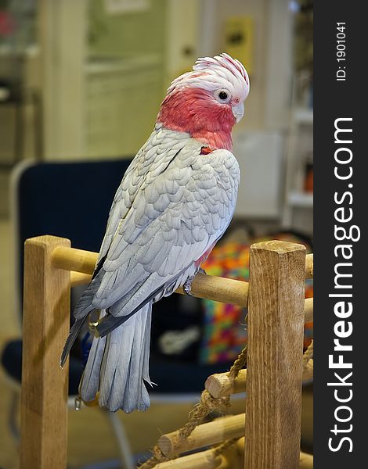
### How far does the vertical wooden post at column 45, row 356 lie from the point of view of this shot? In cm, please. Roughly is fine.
115 cm.

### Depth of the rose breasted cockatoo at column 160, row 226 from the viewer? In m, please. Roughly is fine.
1.03 m.

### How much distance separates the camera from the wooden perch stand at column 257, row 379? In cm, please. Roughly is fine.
101 cm.

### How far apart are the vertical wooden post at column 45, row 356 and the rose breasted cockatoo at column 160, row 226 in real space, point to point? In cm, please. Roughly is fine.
21 cm.

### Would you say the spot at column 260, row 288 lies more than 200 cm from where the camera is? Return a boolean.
False

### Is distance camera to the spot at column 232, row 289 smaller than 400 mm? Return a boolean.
False

